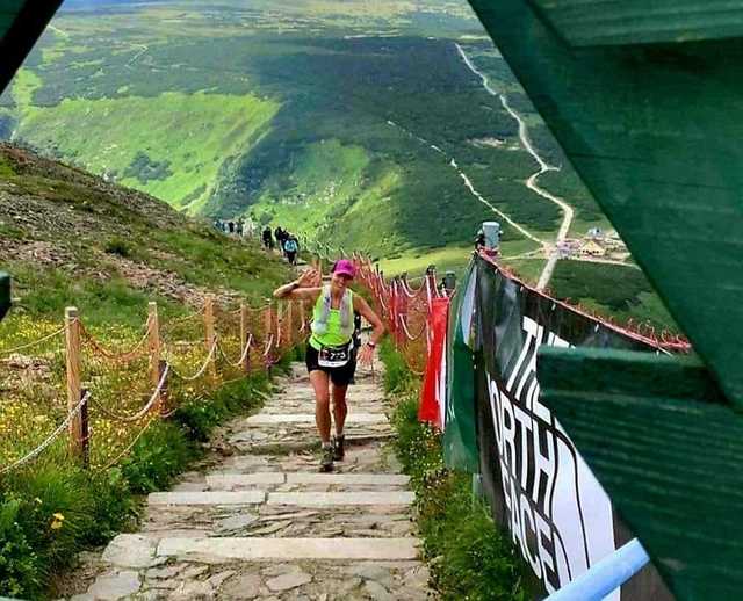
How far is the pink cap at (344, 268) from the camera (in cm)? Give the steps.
Endpoints: (332, 270), (355, 270)
True size ≈ 16.4 cm
Size in the image = 355 - 332 = 23 px
Focal length ≈ 1050 px
Depth = focal length × true size / size in the image = 1050 × 16.4 / 23 = 748.7 cm
